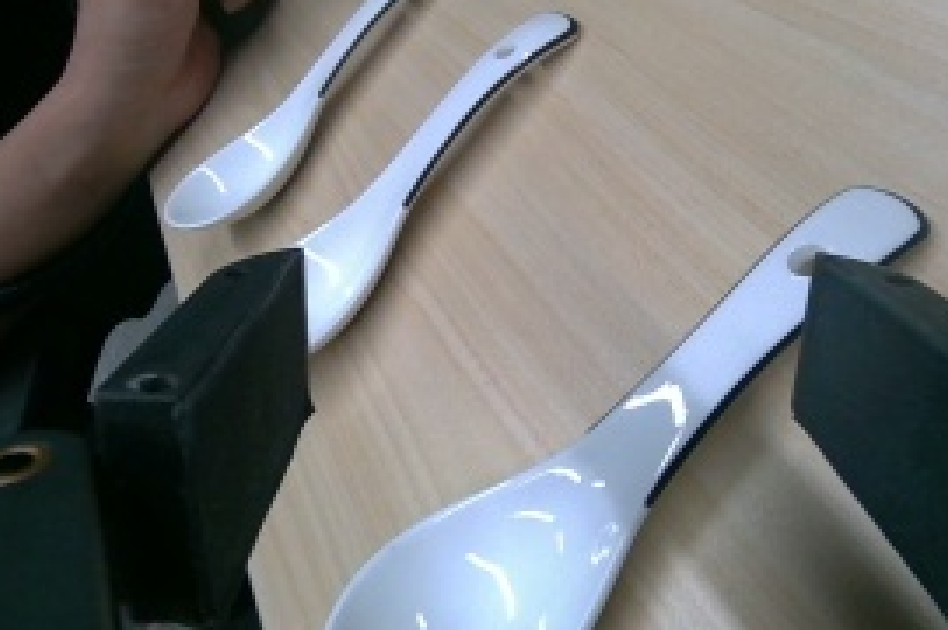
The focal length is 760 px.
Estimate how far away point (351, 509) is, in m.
0.183
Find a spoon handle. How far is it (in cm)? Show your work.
Location: (862, 225)
Opposite edges: (613, 470), (893, 196)
Apparent size = sqrt((893 - 613)^2 + (470 - 196)^2) = 392 px
Actual size ≈ 6.8 cm
Depth = focal length * actual size / apparent size = 760 * 6.8 / 392 = 13.2 cm
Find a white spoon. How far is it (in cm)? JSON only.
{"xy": [348, 250], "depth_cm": 20.9}
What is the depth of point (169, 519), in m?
0.067
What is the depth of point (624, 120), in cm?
18.5
